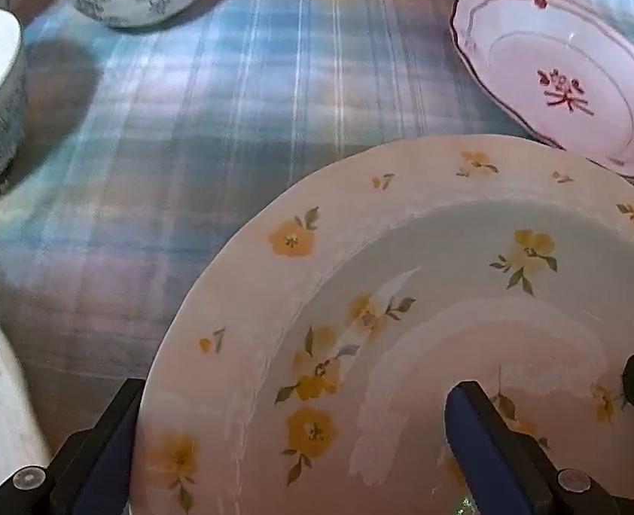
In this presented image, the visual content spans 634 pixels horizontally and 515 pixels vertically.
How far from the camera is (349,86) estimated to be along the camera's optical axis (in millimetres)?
258

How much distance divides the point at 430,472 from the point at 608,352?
77 mm

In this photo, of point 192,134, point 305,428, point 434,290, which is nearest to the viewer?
point 305,428

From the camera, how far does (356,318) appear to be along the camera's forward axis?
0.128 metres

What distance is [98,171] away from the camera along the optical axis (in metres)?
0.221

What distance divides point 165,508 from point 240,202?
155 millimetres

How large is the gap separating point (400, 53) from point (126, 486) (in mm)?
279

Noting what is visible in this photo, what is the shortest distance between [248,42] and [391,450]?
9.81 inches

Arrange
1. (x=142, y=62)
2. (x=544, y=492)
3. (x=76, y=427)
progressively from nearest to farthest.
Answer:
1. (x=544, y=492)
2. (x=76, y=427)
3. (x=142, y=62)

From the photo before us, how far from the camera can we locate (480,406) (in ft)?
0.330

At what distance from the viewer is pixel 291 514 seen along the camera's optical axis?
0.106 m

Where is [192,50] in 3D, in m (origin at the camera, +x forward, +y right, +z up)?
(0.265, -0.078, 0.131)

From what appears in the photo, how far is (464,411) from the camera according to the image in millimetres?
104

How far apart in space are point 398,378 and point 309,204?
5.7 centimetres

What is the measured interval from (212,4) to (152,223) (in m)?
0.182

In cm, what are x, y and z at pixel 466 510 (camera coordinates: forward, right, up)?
(12.1, 4.6, -7.7)

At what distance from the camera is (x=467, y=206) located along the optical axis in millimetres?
131

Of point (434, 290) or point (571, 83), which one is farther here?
point (571, 83)

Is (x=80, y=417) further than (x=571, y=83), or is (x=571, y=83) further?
(x=571, y=83)

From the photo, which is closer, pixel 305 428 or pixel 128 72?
pixel 305 428

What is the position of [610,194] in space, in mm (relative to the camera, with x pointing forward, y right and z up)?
(136, 102, 22)

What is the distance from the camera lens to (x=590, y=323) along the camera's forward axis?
142 mm

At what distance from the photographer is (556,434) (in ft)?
0.432
